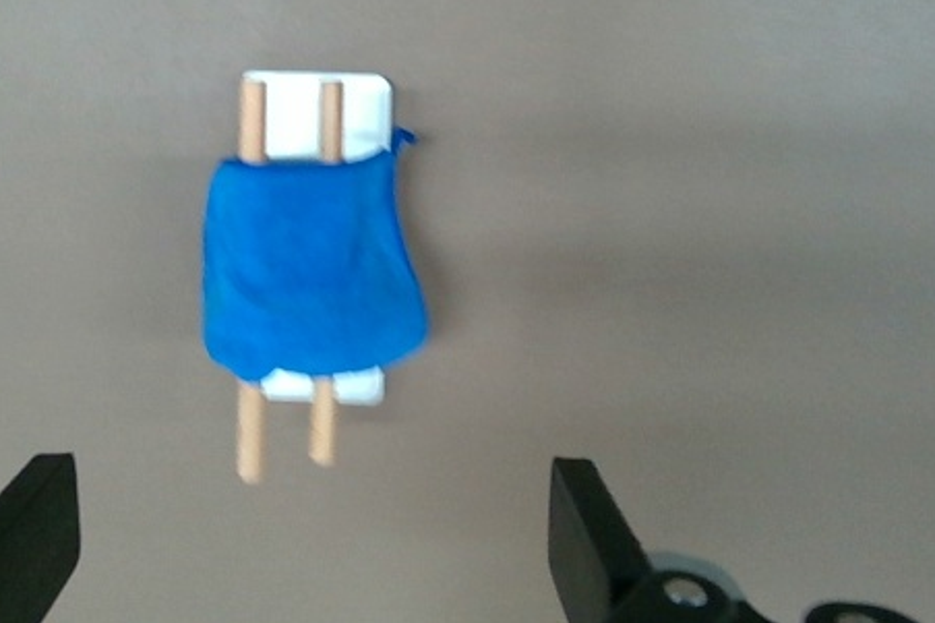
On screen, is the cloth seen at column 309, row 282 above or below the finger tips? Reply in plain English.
In the photo, the cloth seen at column 309, row 282 is above the finger tips.

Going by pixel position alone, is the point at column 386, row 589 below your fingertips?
Yes.

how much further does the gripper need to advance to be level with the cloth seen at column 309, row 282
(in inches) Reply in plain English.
Measured along the approach axis, the fingertips are short of the cloth by 12.1 in.

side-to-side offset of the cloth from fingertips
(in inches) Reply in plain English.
For the fingers to line up with the cloth, the hand should shift 0.9 in to the left.

